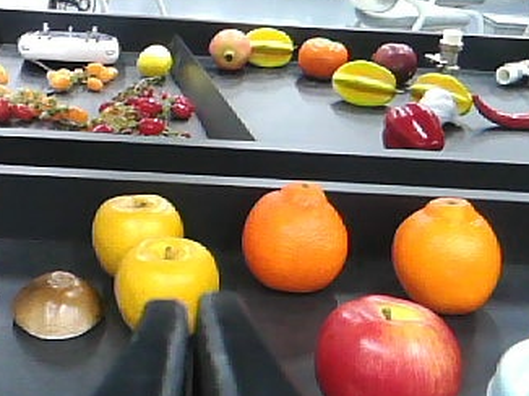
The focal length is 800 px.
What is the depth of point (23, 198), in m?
0.760
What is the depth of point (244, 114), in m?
1.194
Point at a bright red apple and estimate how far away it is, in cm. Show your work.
Position in the image: (390, 365)
Edge pixels: (317, 348), (460, 384)
Apparent size = √((460 - 317)² + (384 - 348)²) = 147 px
Physical size ≈ 9.1 cm
Depth = focal length × physical size / apparent size = 800 × 9.1 / 147 = 49.5 cm
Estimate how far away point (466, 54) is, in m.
1.511
